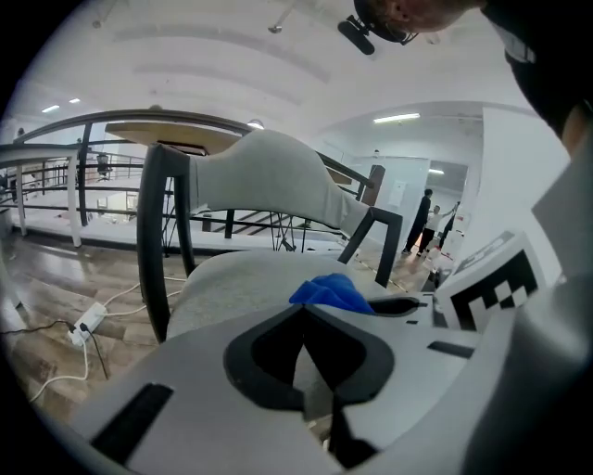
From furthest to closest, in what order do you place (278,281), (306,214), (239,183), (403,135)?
1. (403,135)
2. (306,214)
3. (239,183)
4. (278,281)

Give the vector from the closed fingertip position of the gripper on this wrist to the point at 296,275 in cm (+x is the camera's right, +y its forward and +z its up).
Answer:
(-1.5, 17.7, -2.8)

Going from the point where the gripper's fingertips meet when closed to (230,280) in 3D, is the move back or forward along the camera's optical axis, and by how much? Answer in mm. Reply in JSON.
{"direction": "forward", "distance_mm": 105}

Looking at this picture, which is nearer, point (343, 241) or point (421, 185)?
point (343, 241)

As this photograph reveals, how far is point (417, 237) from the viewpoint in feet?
9.393

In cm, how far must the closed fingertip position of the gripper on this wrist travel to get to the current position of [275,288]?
13.1

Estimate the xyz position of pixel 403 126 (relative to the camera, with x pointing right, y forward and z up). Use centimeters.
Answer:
(233.1, 221.1, 245.5)

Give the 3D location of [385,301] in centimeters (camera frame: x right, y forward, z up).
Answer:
(10.8, 15.0, -8.1)

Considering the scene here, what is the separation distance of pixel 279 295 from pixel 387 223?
1.086 feet

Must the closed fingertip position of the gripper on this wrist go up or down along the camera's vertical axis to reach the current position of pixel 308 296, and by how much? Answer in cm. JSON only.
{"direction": "down", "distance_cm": 2.5}

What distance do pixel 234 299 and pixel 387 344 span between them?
19.0 centimetres

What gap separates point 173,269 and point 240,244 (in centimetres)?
52.0

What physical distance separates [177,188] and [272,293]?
0.224m

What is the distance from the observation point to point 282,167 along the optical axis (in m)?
0.415

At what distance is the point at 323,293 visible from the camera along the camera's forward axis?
0.167m

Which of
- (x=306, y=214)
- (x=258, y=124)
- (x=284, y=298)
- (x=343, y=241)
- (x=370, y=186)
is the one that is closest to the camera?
(x=284, y=298)

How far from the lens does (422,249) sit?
314.9 cm

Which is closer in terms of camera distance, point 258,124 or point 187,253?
point 187,253

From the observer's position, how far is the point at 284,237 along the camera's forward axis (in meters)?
1.037

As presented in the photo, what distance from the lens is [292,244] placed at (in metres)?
0.963

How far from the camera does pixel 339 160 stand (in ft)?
13.403

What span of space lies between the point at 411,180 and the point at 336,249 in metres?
3.156

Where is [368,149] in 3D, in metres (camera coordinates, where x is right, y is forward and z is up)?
(2.011, 3.464, 2.521)

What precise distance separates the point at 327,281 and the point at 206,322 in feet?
0.551

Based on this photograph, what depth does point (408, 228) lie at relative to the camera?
111.78 inches

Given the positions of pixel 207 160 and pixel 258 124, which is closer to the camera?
pixel 207 160

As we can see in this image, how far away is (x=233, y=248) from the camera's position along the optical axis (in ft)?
3.402
